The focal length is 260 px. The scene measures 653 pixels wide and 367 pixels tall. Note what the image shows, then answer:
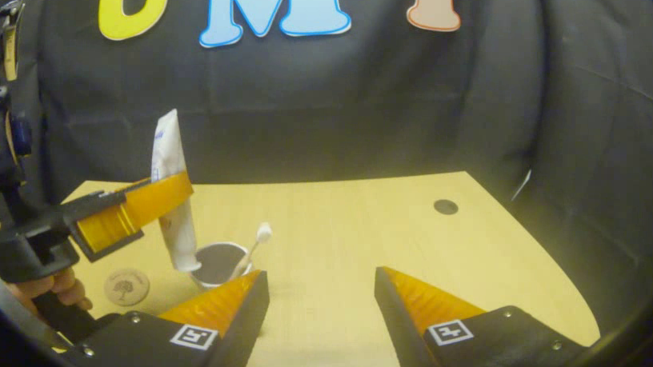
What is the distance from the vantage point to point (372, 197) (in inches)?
21.17

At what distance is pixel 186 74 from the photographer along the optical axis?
498 mm

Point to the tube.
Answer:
[170, 150]

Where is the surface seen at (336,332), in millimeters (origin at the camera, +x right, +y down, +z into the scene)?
(14, 217, 277)

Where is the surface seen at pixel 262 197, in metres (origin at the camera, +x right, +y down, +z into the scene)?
(-0.138, 0.035, 0.542)

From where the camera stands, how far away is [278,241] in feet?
1.404

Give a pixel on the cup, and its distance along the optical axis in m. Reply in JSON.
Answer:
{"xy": [217, 264], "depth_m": 0.305}

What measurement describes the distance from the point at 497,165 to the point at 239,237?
2.252 feet

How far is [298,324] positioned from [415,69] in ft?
1.919

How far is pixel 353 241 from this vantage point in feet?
1.401

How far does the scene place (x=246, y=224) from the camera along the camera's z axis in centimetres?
46.2

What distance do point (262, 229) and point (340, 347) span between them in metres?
0.200

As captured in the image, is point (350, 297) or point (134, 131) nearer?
point (350, 297)

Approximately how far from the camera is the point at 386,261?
0.385 m

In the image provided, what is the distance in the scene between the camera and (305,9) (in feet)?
1.385

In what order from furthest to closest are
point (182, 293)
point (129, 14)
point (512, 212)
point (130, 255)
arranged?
point (512, 212) → point (129, 14) → point (130, 255) → point (182, 293)

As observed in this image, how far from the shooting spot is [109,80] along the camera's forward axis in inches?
18.95

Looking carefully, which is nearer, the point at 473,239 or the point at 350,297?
the point at 350,297

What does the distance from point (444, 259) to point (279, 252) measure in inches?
10.59
